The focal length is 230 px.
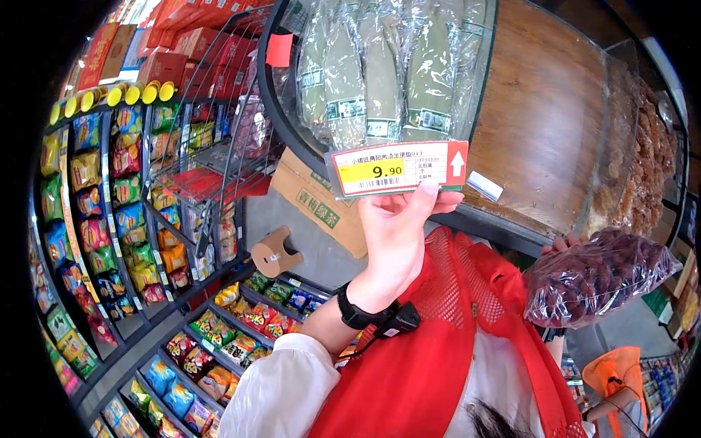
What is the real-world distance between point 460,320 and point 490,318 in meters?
0.052

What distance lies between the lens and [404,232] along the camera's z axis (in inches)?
6.55

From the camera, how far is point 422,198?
15.9 cm

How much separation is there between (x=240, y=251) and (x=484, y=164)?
1.841 metres

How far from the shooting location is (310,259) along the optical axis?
1.651 m

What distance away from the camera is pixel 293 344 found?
9.83 inches

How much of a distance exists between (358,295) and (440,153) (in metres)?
0.162

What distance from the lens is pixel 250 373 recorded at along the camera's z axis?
184 mm

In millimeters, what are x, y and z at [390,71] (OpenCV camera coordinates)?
(44, -387, 427)

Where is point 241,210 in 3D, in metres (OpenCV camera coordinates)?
(-1.026, -0.191, 1.569)

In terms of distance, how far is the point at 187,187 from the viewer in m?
0.524

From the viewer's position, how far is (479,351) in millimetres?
233

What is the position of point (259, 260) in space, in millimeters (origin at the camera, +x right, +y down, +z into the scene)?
(-787, 178, 1440)

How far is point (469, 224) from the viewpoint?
42.5cm

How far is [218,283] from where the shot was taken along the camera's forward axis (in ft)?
5.128

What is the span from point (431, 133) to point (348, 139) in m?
0.197

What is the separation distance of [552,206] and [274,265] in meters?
1.514
